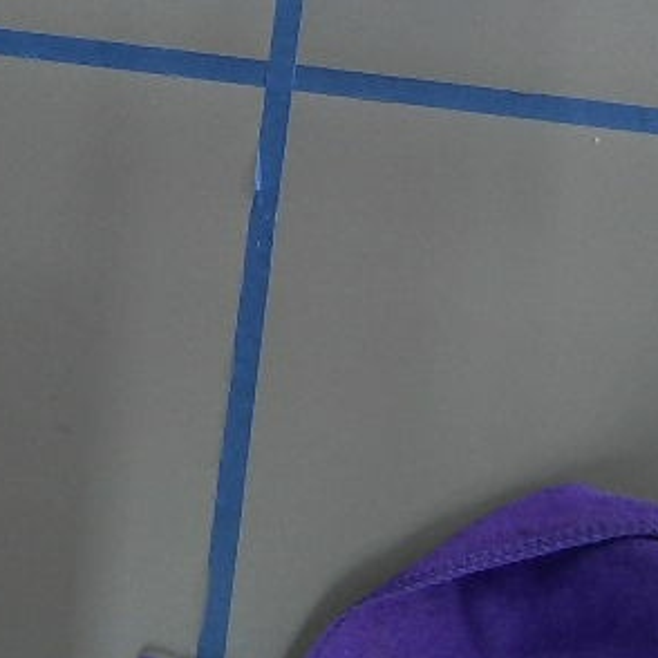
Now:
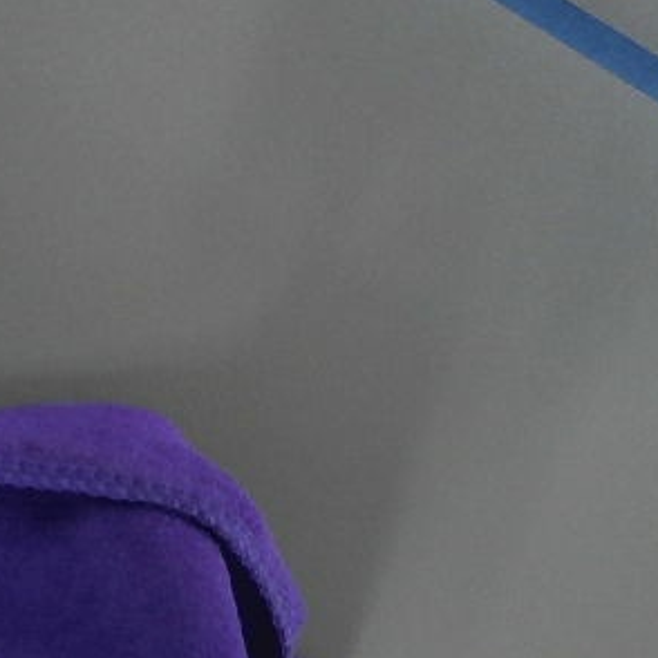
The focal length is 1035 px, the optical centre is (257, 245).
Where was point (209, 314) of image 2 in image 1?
[578, 408]
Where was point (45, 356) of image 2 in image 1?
[490, 475]
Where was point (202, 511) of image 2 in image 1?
[652, 528]
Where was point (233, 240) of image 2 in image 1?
[573, 355]
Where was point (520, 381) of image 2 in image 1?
out of view
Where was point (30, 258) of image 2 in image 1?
[455, 418]
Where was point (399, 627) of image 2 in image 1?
out of view
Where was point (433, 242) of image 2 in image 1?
out of view
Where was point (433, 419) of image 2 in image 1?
out of view
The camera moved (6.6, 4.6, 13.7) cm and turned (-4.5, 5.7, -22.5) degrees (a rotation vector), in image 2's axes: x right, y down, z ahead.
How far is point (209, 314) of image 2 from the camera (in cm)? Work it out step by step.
Match in image 1: (578, 408)
Lens distortion: small
Corrected for the turn = (578, 408) rotated by (4.5, -5.7, 22.5) degrees = (400, 411)
Shift in x = 400 - 209 = 191 px
Pixels from centre = 400 - 257 = 143 px
Depth = (focal length · move right - pixels from centre · move ahead) / shift = (1035 · 6.6 - 143 · 13.7) / 191 = (6831 - 1959.1) / 191 = 4871.9 / 191 = 25.5 cm
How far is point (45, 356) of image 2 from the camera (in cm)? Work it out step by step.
Match in image 1: (490, 475)
Lens distortion: small
Corrected for the turn = (490, 475) rotated by (4.5, -5.7, 22.5) degrees = (297, 440)
Shift in x = 297 - 45 = 252 px
Pixels from centre = 297 - 257 = 40 px
Depth = (focal length · move right - pixels from centre · move ahead) / shift = (1035 · 6.6 - 40 · 13.7) / 252 = (6831 - 548) / 252 = 6283 / 252 = 24.9 cm
